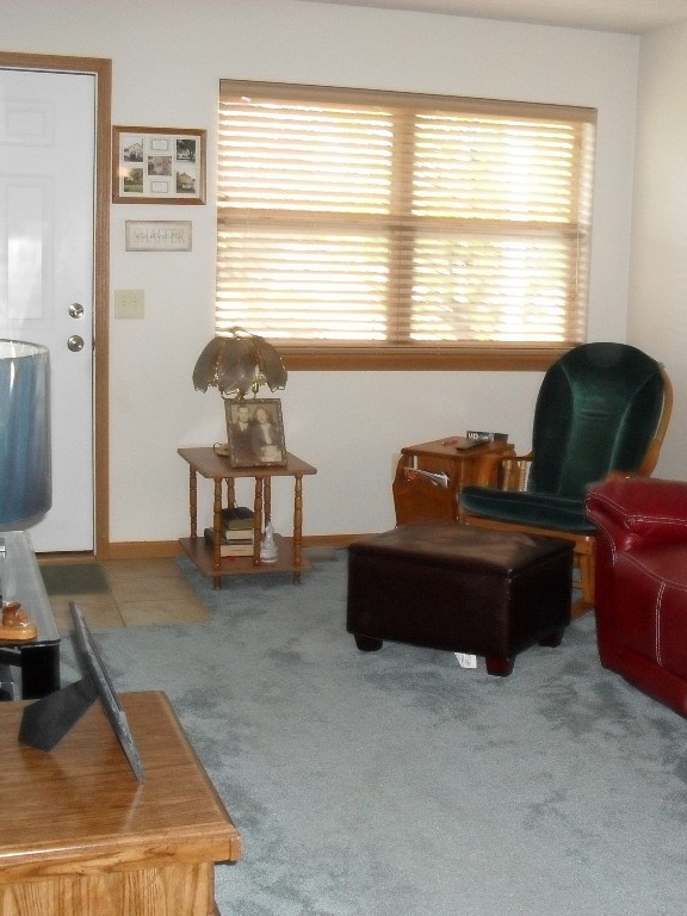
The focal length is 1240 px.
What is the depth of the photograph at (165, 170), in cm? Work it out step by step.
Opposite edges: (112, 164), (206, 164)
Actual size ≈ 39.8 cm
Size in the image = 206 − 112 = 94 px
Distance = focal length × actual size / size in the image = 1240 × 39.8 / 94 = 525.0 cm
